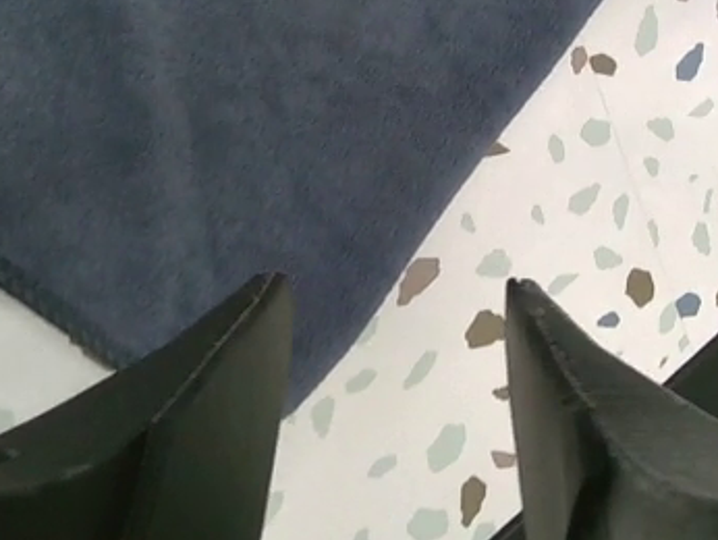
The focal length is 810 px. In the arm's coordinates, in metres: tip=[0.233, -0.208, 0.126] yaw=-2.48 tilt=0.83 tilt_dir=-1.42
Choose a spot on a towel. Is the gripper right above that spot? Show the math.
Towel: pixel (221, 15)
Where the gripper would land: (230, 189)
Error right in the picture ≈ -0.002 m
Error up in the picture ≈ 0.053 m
Picture right, in the arm's axes = (cos(yaw), sin(yaw)) = (cos(-2.48), sin(-2.48)) = (-0.789, -0.614)
Picture up, in the arm's axes = (-sin(yaw), cos(yaw)) = (0.614, -0.789)
Move = error right · picture right + error up · picture up = -0.002 · (-0.789, -0.614) + 0.053 · (0.614, -0.789) = (0.034, -0.041) m
Target = tip + move = (0.233, -0.208) + (0.034, -0.041) = (0.267, -0.249) m
Distance to move = √(0.034² + (-0.041)²) = 0.053 m
Lined up (within 0.02 m)? 0.053 ≥ 0.02, so no
